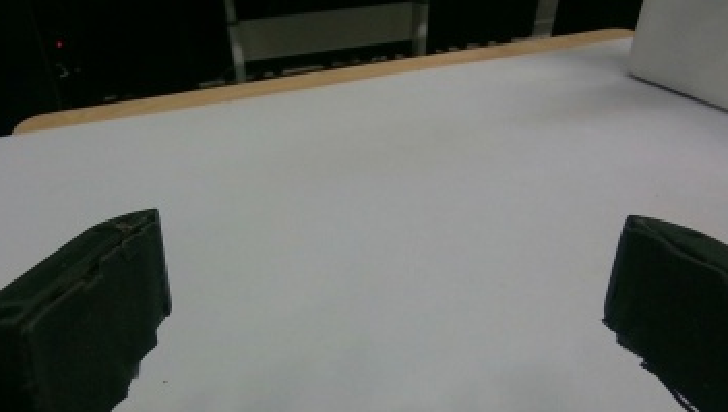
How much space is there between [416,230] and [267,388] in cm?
12.3

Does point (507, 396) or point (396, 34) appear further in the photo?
point (396, 34)

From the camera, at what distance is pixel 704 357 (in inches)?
2.81

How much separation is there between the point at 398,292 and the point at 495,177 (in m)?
0.13

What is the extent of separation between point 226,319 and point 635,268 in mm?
173

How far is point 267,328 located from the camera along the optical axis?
0.20m

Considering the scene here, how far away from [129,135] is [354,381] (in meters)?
0.29

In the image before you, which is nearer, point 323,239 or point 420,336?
point 420,336

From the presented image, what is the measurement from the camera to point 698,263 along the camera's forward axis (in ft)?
0.24

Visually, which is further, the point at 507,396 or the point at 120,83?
the point at 120,83

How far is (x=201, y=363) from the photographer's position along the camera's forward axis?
18.7 cm

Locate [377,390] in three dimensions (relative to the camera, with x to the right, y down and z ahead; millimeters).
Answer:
(5, 73, 178)

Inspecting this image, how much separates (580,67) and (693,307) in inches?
18.89

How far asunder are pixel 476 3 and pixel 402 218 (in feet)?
8.11

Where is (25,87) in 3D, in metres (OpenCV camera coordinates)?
(-0.908, -0.317, 1.165)

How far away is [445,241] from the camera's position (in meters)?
0.25

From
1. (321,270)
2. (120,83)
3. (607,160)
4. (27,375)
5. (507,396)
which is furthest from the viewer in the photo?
(120,83)

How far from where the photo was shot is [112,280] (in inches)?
2.71

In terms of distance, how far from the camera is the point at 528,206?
28.1 cm

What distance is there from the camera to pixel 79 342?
6.1 cm

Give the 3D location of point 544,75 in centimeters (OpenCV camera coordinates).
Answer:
(18.5, -13.4, 46.9)

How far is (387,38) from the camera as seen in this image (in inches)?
73.66

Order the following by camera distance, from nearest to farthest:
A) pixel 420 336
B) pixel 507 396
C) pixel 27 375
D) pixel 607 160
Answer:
pixel 27 375 → pixel 507 396 → pixel 420 336 → pixel 607 160
